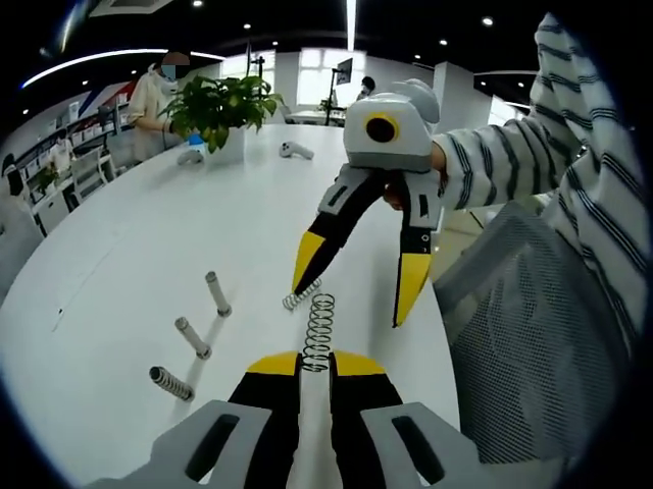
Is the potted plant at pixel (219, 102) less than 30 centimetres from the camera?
No
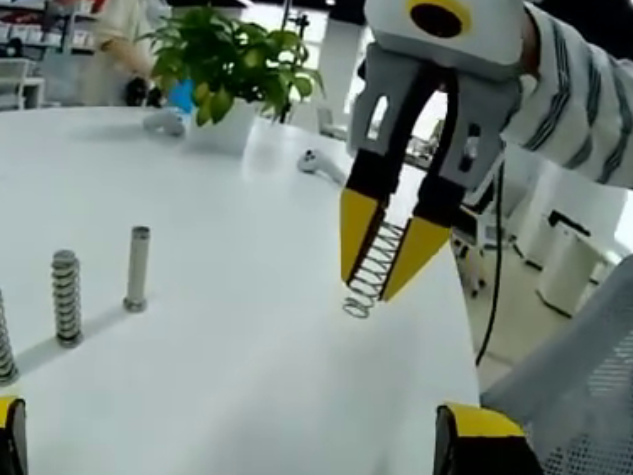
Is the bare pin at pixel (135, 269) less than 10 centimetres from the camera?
No
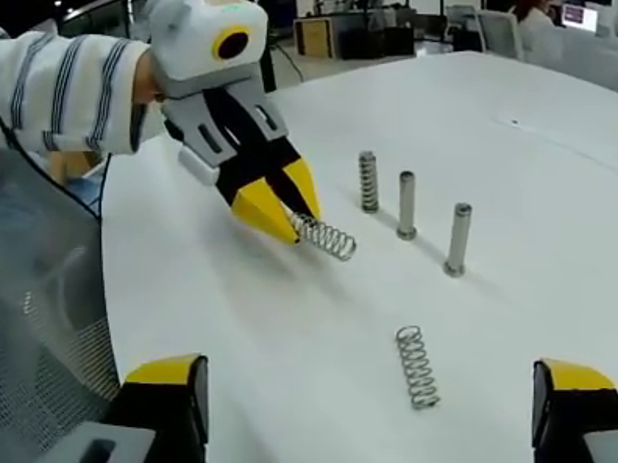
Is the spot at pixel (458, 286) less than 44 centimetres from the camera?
Yes
